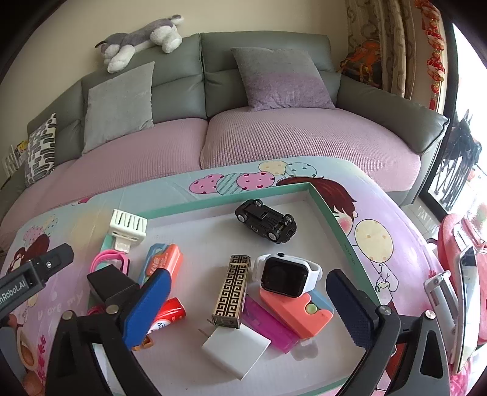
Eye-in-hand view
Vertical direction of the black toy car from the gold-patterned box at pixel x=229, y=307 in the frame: up
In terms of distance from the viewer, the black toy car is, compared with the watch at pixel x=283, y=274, farther.
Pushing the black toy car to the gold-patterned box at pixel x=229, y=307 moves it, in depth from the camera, closer
